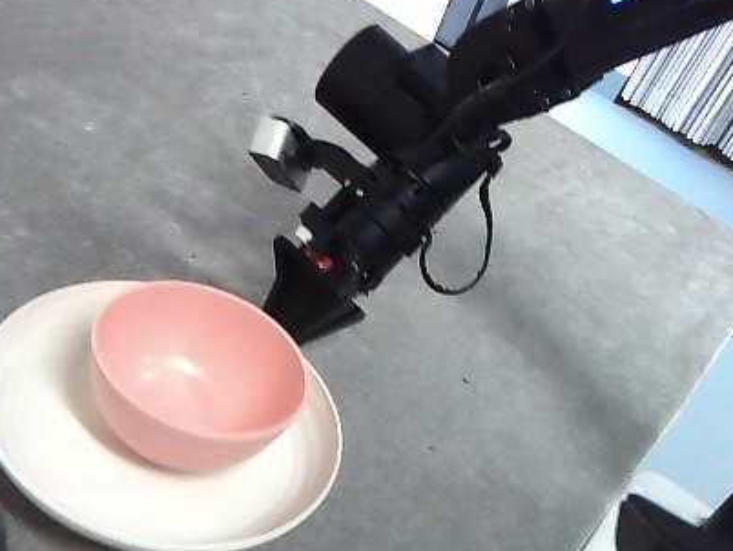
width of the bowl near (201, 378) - 0.118 m
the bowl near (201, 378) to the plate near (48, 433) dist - 0.095 m
